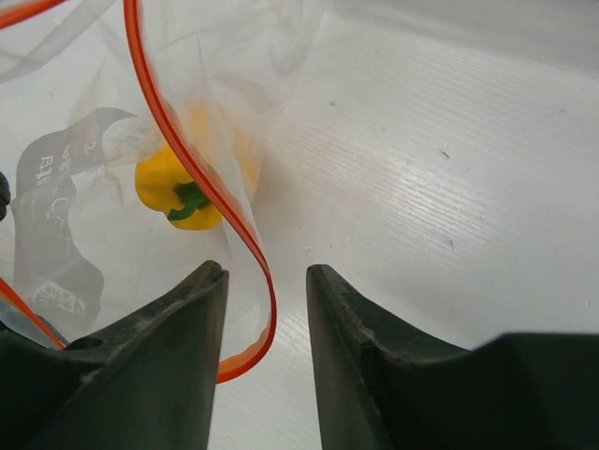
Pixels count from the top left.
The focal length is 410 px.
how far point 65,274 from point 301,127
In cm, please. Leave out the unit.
26.5

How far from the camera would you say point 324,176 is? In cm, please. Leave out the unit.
30.9

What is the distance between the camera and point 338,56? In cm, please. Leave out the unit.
31.4

